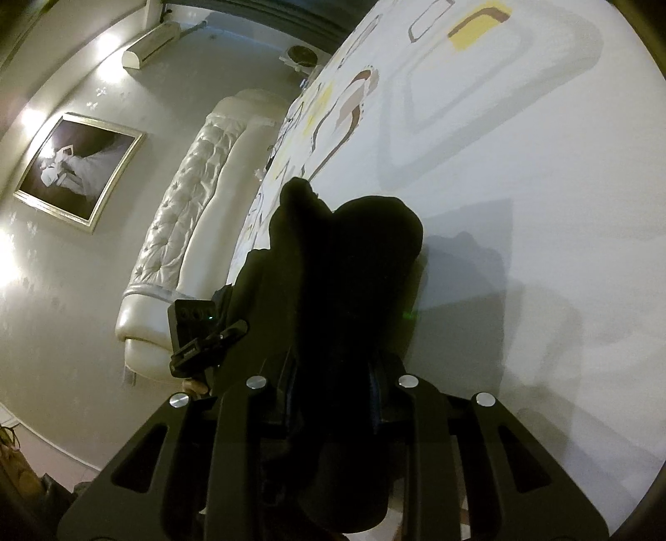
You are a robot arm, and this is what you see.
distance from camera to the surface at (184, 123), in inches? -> Maybe 61.0 in.
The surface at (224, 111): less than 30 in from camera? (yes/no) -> No.
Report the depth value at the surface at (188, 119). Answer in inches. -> Close to 61.8 in.
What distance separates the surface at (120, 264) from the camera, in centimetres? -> It's about 122.3 cm away.
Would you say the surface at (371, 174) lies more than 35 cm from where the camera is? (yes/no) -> No.
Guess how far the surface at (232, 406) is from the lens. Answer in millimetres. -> About 60 mm from the camera.
